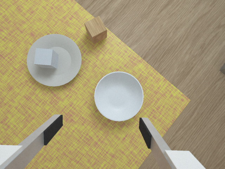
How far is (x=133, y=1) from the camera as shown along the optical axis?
114.1 cm

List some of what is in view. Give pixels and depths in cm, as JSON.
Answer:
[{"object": "plate", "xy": [64, 61], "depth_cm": 42.9}, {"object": "block", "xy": [46, 58], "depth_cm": 37.7}, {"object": "bowl", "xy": [118, 96], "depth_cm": 43.0}]

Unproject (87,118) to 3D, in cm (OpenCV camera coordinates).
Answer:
(-8.4, 11.3, 42.2)

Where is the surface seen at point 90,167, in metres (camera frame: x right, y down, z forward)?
(-0.072, 0.273, 0.409)

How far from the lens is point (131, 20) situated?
1124 millimetres

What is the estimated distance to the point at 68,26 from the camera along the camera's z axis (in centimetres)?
44.5

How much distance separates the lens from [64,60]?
1.409ft

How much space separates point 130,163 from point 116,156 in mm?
51

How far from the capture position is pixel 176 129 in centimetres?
106.4

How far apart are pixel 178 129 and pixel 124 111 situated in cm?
88.5

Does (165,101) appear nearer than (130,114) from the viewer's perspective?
No

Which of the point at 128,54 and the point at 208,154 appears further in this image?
the point at 208,154

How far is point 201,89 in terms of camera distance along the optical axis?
110.6 cm

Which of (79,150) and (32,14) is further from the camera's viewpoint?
(32,14)

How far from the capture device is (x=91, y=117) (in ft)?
1.386

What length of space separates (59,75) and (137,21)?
0.969m

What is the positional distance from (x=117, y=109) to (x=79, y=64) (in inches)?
7.78

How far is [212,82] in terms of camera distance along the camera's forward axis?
3.668 feet
